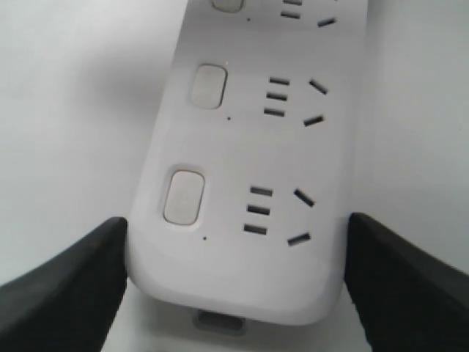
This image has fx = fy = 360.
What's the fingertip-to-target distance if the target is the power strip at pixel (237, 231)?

0.5 inches.

